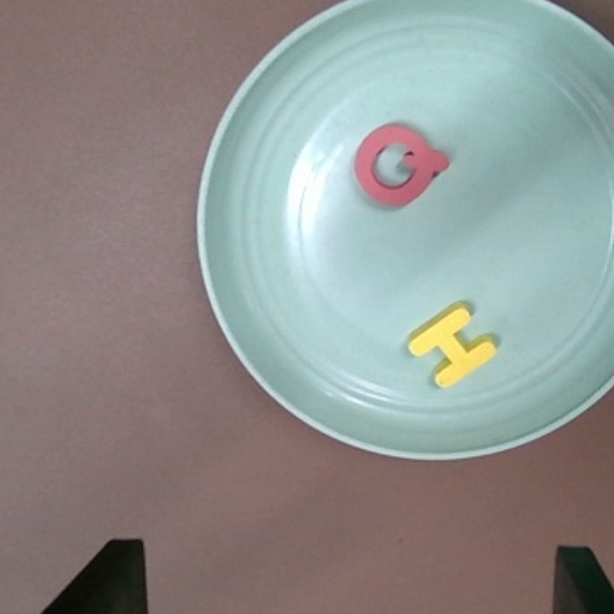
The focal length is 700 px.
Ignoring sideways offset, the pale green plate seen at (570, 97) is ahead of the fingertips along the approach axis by 0.132 meters.
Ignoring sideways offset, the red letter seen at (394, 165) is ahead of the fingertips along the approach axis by 0.141 meters.
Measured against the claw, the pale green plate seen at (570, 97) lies right.
